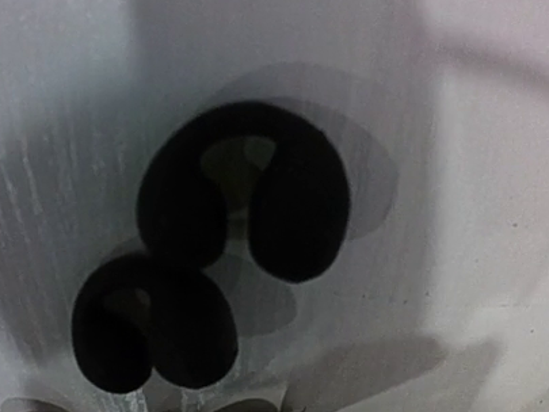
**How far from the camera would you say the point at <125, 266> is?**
Roughly 0.06 m.

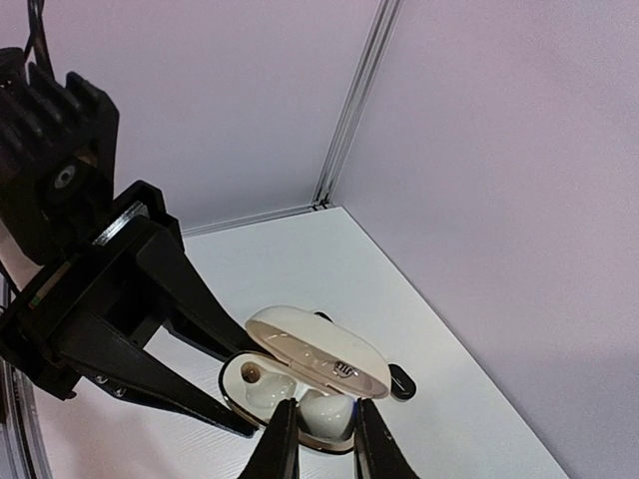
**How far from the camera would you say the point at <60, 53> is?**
Roughly 0.32 m.

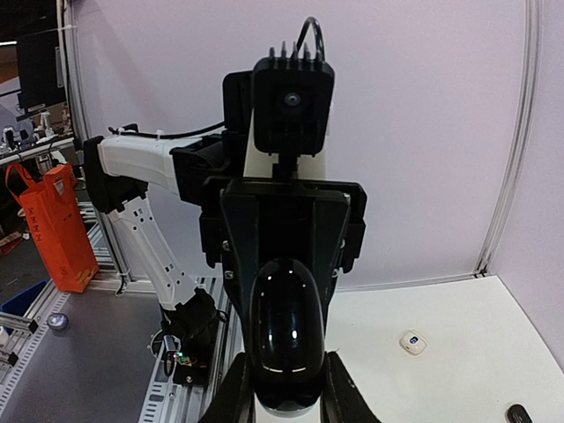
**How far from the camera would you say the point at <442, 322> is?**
Roughly 0.59 m.

